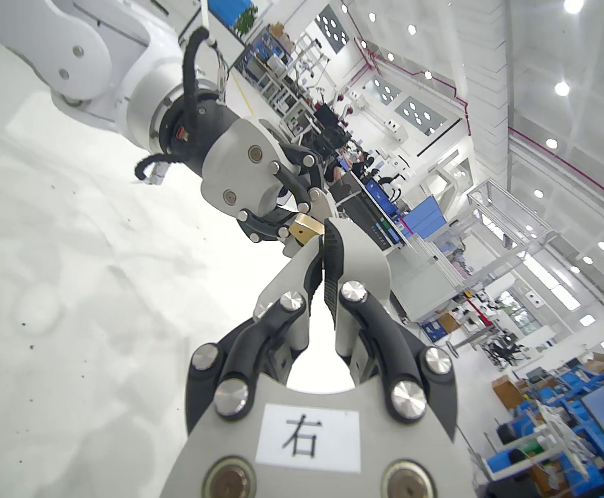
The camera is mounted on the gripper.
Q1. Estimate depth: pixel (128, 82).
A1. approximately 15.1 cm

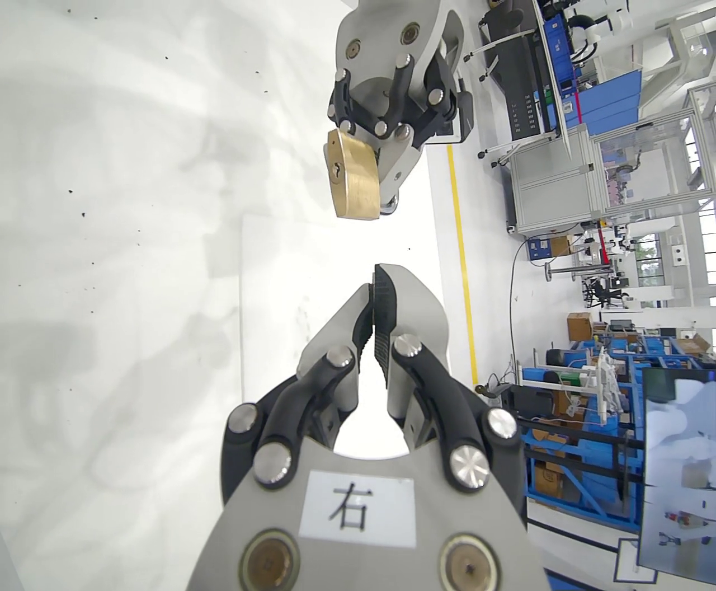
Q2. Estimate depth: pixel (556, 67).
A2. approximately 223.1 cm

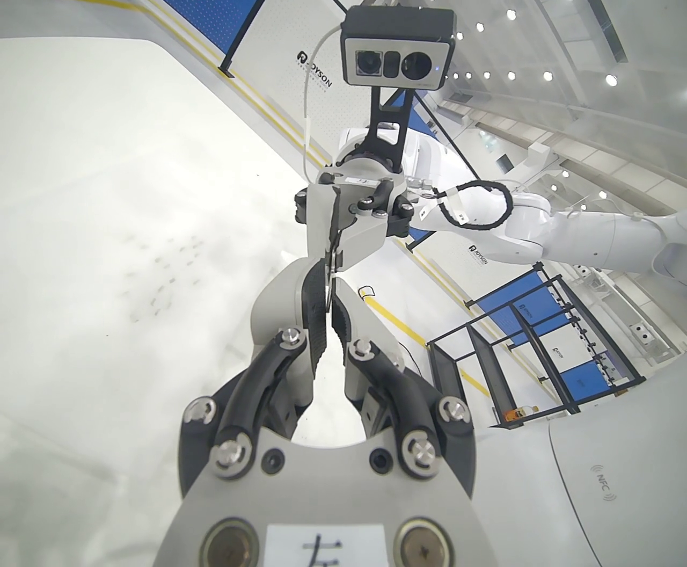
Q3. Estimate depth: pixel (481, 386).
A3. approximately 260.7 cm

